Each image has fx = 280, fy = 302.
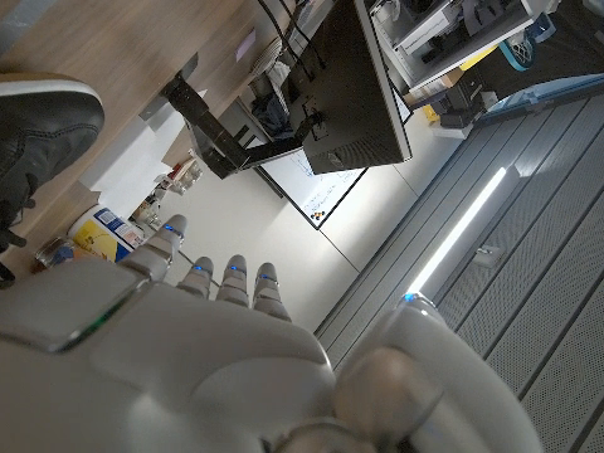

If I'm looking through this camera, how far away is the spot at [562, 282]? Maybe 135 cm.
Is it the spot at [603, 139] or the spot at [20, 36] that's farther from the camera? Looks like the spot at [603, 139].
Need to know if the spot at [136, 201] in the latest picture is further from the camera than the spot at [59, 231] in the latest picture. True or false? True
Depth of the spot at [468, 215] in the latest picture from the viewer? Roughly 187 cm.
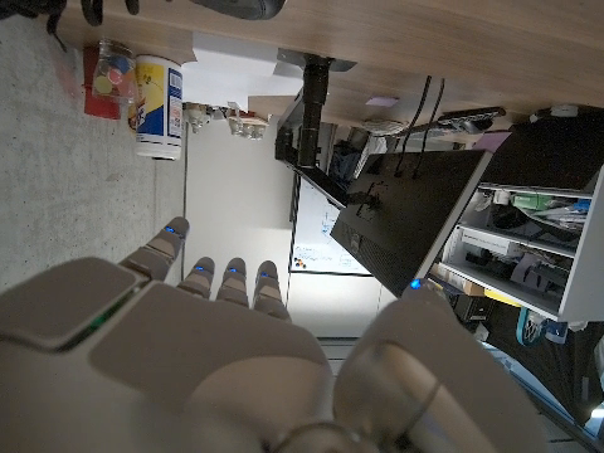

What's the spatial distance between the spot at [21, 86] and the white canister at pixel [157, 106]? It comes to 23 cm.
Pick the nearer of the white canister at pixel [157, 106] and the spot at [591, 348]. That would be the white canister at pixel [157, 106].
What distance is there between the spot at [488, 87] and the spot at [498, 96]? 11 cm or so.
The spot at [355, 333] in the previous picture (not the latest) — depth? About 208 cm.
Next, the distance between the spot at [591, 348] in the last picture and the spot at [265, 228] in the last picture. It's about 213 cm.
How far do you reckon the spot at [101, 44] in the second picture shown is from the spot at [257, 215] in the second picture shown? roughly 167 cm
